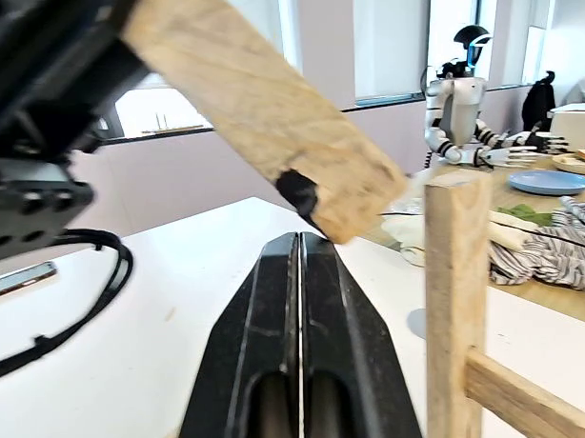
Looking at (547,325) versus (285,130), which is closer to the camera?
(285,130)

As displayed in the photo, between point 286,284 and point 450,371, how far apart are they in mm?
134

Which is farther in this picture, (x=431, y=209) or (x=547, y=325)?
(x=547, y=325)

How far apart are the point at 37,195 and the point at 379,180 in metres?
0.11

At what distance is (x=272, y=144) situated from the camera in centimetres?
8.3

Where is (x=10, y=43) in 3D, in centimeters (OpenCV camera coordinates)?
(-7.9, -4.9, 8.1)

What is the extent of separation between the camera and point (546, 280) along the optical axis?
43.9 centimetres

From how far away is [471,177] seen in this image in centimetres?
14.9

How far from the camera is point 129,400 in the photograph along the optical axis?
0.32 m

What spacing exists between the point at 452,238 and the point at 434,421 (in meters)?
0.11

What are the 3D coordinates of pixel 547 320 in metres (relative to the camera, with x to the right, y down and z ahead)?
(0.326, 0.130, 0.361)

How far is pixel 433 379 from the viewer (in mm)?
160

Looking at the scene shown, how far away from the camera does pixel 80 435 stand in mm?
284

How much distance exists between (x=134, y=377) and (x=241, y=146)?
0.39 meters

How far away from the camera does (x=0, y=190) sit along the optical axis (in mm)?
85

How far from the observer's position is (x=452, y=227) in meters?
0.14

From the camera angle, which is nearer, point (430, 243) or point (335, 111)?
point (335, 111)
